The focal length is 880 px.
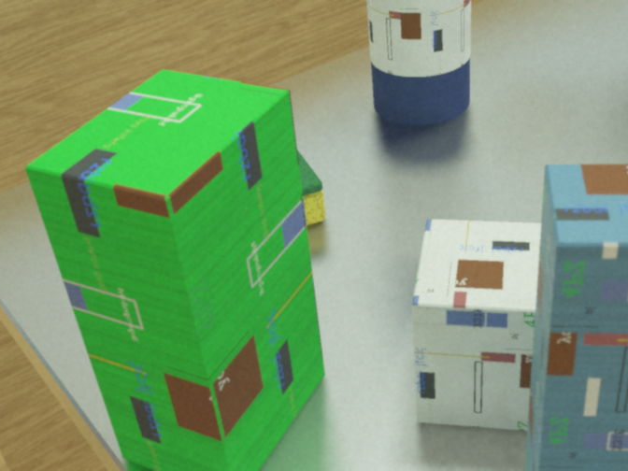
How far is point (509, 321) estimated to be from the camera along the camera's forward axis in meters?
0.376

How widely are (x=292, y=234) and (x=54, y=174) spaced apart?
111 millimetres

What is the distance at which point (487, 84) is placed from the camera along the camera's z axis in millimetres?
706

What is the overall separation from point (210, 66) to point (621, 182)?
754 millimetres

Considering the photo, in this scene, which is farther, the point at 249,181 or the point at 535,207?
the point at 535,207

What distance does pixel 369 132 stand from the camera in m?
0.661

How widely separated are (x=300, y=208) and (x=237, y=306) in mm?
58

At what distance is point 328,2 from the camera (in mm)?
1008

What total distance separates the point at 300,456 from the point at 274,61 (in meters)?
0.658

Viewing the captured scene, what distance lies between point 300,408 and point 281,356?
0.044 meters

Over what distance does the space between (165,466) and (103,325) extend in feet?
0.276

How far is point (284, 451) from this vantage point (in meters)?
0.418

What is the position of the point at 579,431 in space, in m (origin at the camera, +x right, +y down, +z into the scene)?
(0.080, 0.059, 0.263)

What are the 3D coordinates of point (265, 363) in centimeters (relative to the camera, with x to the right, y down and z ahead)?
(-2.1, 5.7, 39.4)

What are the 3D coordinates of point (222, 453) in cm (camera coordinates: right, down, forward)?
(-3.9, 9.3, 37.8)

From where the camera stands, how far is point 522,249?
40.4 cm

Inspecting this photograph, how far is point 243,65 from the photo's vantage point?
0.977 meters

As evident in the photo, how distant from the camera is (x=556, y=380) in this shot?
0.252 m

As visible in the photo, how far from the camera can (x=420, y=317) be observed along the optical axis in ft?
1.260
